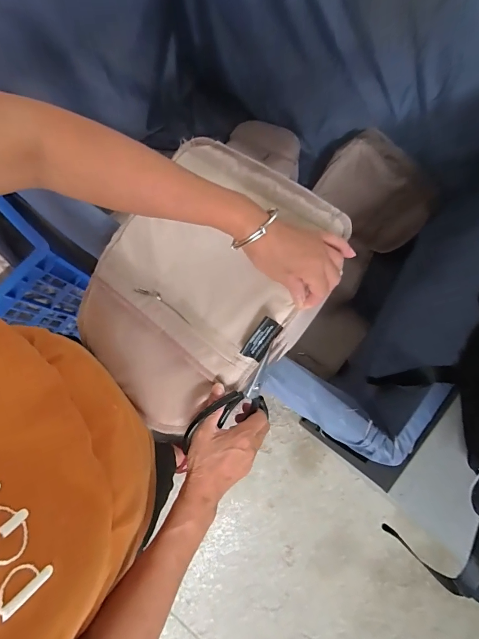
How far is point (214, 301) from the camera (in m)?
0.446
